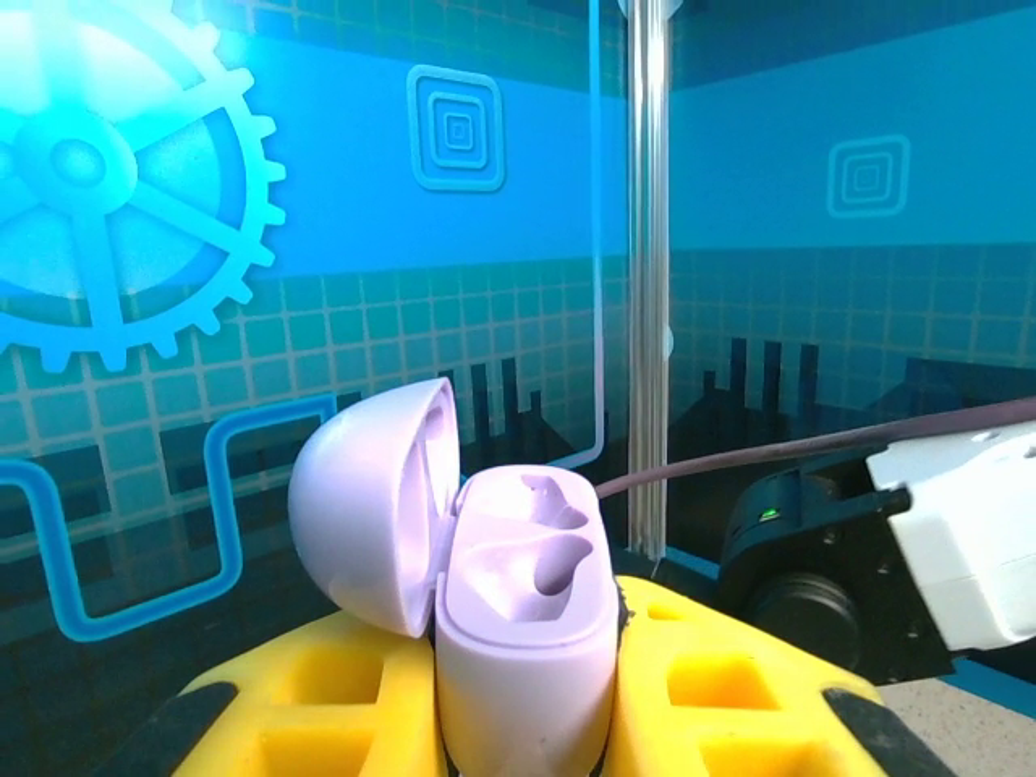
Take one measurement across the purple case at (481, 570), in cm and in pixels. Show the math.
Real size ≈ 4.5 cm
Edges: (355, 406), (606, 732)
Size in pixels = √((606 - 355)² + (732 - 406)²) = 411 px
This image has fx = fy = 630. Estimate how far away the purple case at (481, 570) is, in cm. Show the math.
Distance = focal length × real size / size in pixels = 630 × 4.5 / 411 = 6.9 cm
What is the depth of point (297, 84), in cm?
52.5
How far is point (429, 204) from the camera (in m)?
0.625
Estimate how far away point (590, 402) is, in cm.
81.6
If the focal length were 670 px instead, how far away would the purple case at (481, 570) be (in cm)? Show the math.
Distance = focal length × real size / size in pixels = 670 × 4.5 / 411 = 7.3 cm
